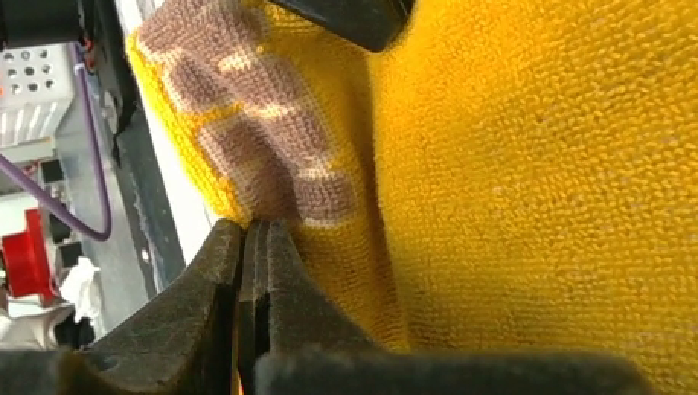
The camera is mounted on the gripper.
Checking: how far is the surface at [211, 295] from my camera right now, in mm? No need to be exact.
~96 mm
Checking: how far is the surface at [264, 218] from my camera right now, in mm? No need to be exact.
~139 mm
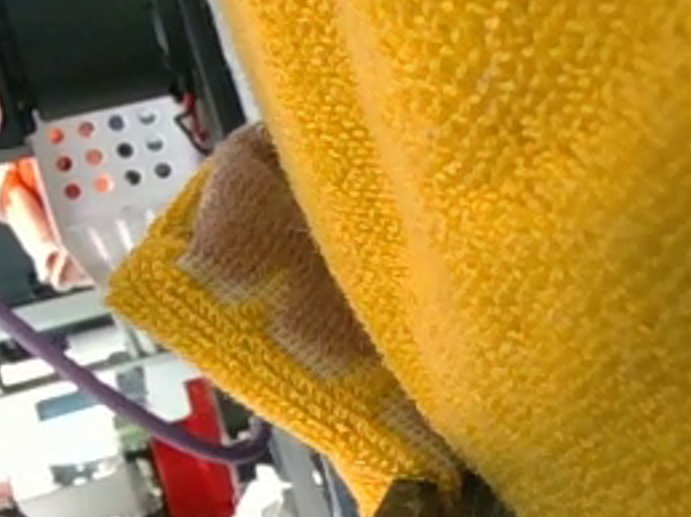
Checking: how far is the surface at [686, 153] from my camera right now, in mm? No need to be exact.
~71 mm
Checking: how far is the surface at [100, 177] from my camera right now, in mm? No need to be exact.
~637 mm
